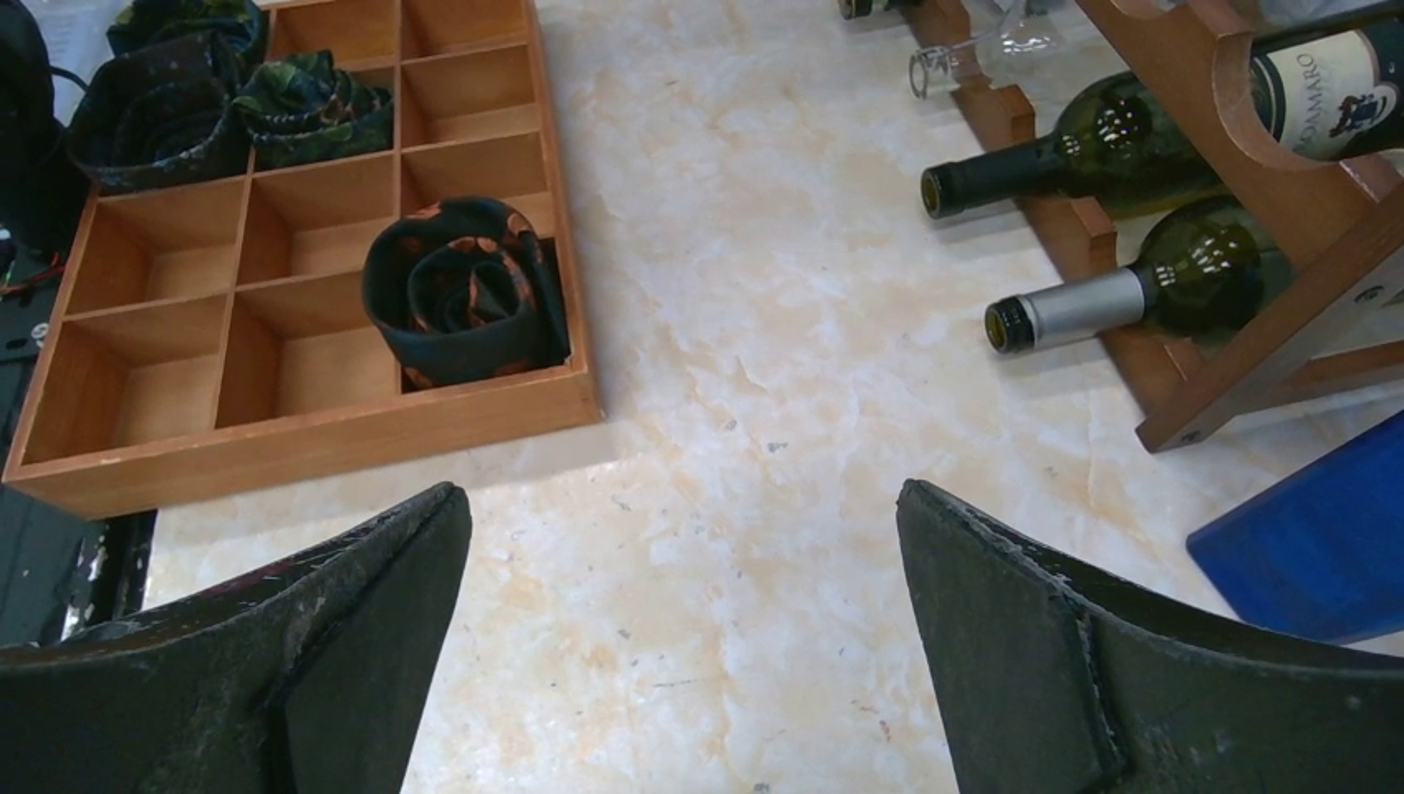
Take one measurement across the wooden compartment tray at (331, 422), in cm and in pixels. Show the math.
Physical size ≈ 26.5 cm
Edges: (62, 279), (566, 192)
Apparent size = √((566 - 62)² + (279 - 192)²) = 511 px
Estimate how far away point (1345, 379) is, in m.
0.329
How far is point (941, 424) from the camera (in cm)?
36.3
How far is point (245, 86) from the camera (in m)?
0.404
